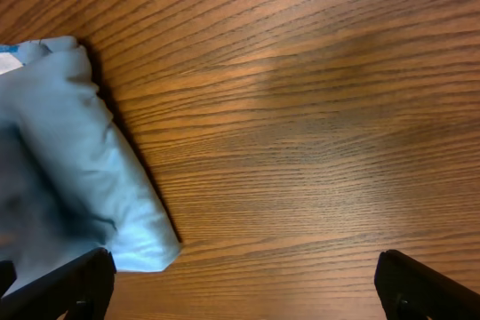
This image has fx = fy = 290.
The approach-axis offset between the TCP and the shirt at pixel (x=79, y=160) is 15 centimetres.
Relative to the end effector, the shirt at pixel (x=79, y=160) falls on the left.
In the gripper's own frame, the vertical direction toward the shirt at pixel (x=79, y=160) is down.
